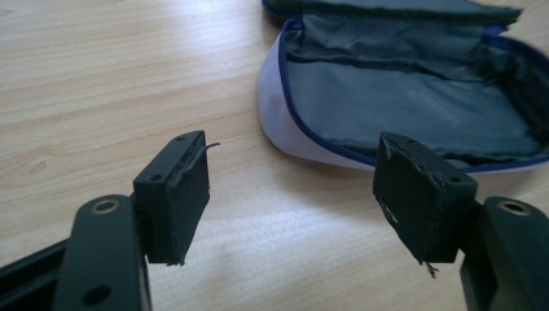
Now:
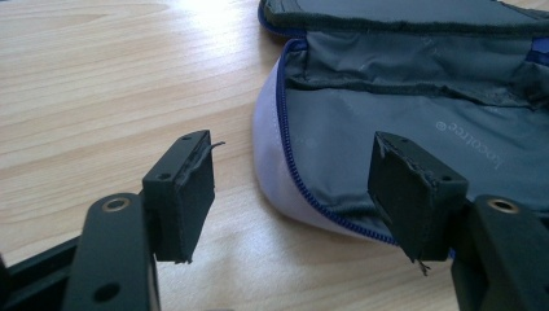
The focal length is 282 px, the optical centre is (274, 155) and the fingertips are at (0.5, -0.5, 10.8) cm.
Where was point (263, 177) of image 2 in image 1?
[267, 127]
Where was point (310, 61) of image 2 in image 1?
[305, 39]
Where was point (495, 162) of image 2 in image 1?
[453, 122]
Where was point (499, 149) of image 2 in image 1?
[456, 112]
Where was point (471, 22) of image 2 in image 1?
[436, 10]
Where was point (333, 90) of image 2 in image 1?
[324, 62]
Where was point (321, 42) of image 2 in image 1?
[315, 23]
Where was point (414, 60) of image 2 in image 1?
[391, 41]
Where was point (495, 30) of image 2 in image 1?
[455, 17]
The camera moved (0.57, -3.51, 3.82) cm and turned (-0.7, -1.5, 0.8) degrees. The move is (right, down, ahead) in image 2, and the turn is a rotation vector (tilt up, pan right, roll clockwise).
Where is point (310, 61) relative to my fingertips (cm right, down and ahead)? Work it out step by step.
In image 1: (305, 39)
Lens distortion: small
Corrected for the turn = (305, 39) rotated by (0.7, 1.5, -0.8) degrees = (311, 34)
Parallax in y = 34 - 61 = -27 px
Pixels from centre = 34 - 155 = -121 px
Depth = (focal length * move down - pixels from centre * move ahead) / parallax = (282 * (-3.51) - (-121) * 3.82) / (-27) = (-989.82 - (-462.22)) / (-27) = -527.6 / (-27) = 19.5 cm
Right of the camera = (x - centre x) * depth / focal length = (310 - 274) * 19.5 / 282 = 2.5 cm
Down from the camera = (y - centre y) * depth / focal length = (61 - 155) * 19.5 / 282 = -6.5 cm
Offset = (right, down, depth) - fingertips = (2.5, -6.5, 19.5) - (0.5, -0.5, 10.8) = (2.0, -6.0, 8.7) cm
Between the fingers? no
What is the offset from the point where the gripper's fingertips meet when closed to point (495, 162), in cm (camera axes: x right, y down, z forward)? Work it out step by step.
In image 1: (453, 122)
Lens distortion: small
Corrected for the turn = (453, 122) rotated by (0.7, 1.5, -0.8) degrees = (463, 115)
Parallax in y = 115 - 162 = -47 px
Pixels from centre = 115 - 155 = -40 px
Depth = (focal length * move down - pixels from centre * move ahead) / parallax = (282 * (-3.51) - (-40) * 3.82) / (-47) = (-989.82 - (-152.8)) / (-47) = -837.02 / (-47) = 17.8 cm
Right of the camera ≈ 14.1 cm
Down from the camera ≈ 0.4 cm
Offset = (right, down, depth) - fingertips = (14.1, 0.4, 17.8) - (0.5, -0.5, 10.8) = (13.6, 0.9, 7.0) cm
Between the fingers? no
